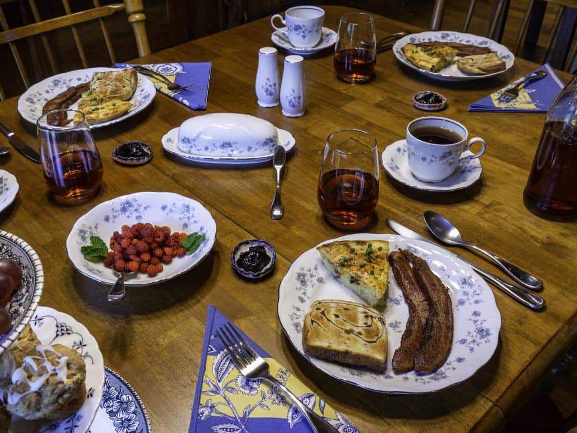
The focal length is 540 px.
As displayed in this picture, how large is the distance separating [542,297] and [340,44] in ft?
2.90

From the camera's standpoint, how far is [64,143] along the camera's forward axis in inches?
39.4

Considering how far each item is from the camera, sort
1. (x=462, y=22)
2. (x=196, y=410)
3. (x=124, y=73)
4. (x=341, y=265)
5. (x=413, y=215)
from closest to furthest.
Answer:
(x=196, y=410) < (x=341, y=265) < (x=413, y=215) < (x=124, y=73) < (x=462, y=22)

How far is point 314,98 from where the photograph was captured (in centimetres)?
141

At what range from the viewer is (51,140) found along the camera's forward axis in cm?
98

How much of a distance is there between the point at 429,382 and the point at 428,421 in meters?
0.05

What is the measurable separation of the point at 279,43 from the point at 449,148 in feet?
2.59

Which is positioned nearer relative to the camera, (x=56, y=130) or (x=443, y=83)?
(x=56, y=130)

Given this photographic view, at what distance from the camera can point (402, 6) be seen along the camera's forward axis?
495 centimetres

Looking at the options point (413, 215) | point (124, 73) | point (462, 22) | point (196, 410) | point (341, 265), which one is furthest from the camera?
point (462, 22)

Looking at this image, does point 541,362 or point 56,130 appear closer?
point 541,362

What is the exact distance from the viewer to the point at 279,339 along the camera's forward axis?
0.80 m

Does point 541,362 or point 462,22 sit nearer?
point 541,362

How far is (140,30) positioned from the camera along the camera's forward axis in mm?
1686

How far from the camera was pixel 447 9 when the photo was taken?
16.2ft

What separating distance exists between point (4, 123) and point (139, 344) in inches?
31.7

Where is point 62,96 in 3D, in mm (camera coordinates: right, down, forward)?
(-573, -303, 1338)

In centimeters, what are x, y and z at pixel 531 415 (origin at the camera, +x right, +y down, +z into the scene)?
(51, 42, 114)

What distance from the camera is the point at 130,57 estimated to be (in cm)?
361

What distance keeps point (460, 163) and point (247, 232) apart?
1.55 feet

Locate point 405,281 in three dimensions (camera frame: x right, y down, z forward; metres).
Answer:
(0.19, 0.11, 0.89)

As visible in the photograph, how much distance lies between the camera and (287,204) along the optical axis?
1.06m

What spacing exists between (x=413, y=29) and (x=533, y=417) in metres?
1.20
